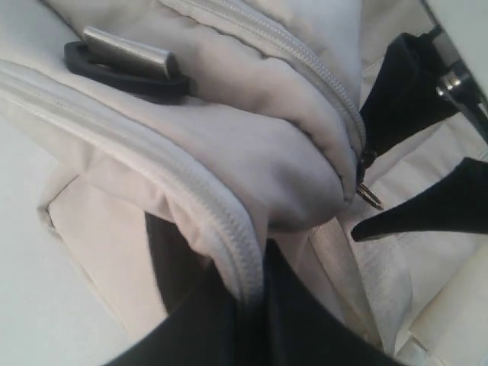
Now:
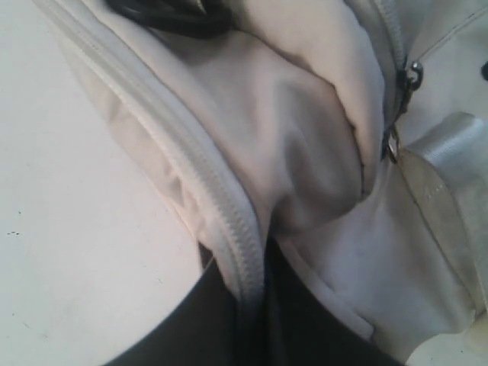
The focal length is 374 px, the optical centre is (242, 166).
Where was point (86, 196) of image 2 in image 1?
[15, 304]
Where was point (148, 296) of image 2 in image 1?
out of view
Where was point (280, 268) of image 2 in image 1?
on the gripper
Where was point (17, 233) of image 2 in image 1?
out of view
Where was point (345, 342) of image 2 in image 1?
on the gripper
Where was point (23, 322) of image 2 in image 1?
out of view
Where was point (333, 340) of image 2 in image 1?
on the gripper
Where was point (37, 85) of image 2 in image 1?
out of view
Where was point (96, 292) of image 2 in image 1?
out of view
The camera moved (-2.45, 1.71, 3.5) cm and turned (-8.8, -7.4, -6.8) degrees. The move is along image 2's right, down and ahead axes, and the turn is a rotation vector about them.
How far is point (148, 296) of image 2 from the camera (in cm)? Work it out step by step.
In image 1: out of view, so can't triangulate
Estimated depth ~ 27.7 cm
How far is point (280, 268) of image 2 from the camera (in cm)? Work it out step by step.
In image 1: it moves with the camera, so can't triangulate
Estimated depth ~ 9.6 cm
